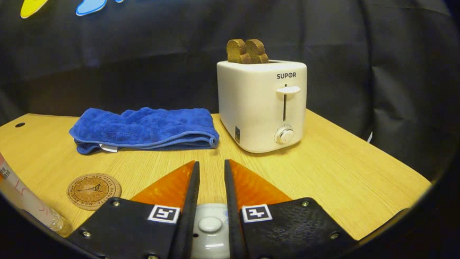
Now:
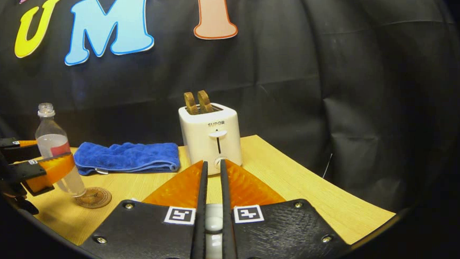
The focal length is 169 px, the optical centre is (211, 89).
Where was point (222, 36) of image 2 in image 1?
out of view
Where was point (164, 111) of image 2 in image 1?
[196, 67]
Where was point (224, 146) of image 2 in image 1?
[290, 110]
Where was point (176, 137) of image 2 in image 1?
[209, 102]
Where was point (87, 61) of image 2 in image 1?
[103, 9]
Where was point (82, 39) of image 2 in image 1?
out of view
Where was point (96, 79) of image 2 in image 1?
[113, 28]
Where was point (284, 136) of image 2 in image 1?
[329, 109]
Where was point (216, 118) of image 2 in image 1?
[284, 68]
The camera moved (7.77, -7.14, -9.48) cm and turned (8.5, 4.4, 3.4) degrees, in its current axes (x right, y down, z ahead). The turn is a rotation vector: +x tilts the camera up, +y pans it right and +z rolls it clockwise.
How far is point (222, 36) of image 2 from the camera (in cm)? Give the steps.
Same point in image 1: out of view, so can't triangulate
Estimated depth ≈ 55.4 cm
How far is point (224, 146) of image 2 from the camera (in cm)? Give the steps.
Same point in image 1: (290, 110)
Lens distortion: too large to triangulate
Estimated depth ≈ 33.0 cm
